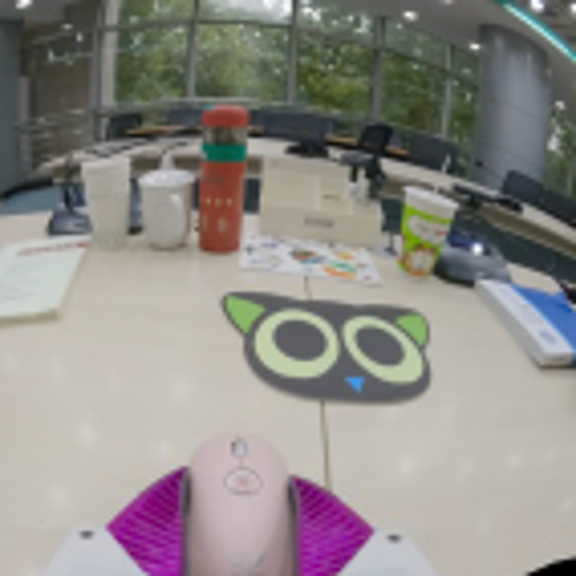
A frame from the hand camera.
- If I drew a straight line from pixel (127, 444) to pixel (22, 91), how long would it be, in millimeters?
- 5720 millimeters
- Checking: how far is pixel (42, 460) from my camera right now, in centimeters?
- 18.9 centimeters
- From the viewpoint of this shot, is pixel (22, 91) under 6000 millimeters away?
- yes
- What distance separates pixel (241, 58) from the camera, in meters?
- 4.103 meters
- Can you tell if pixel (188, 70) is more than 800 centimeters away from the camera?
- no
